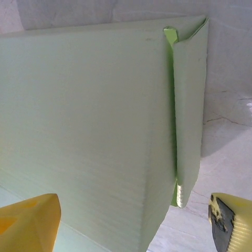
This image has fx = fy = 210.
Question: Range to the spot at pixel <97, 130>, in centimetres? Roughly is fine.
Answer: The spot at pixel <97, 130> sits about 10 centimetres away.

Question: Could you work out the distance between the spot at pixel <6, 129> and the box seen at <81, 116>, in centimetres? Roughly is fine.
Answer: Around 7 centimetres.

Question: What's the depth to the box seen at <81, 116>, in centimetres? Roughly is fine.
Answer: Roughly 10 centimetres.

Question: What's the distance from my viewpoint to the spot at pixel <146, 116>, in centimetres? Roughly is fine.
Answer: It's about 8 centimetres away.

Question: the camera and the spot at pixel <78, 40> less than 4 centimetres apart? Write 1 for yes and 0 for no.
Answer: 0

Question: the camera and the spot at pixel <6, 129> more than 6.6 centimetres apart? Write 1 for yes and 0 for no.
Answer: 1

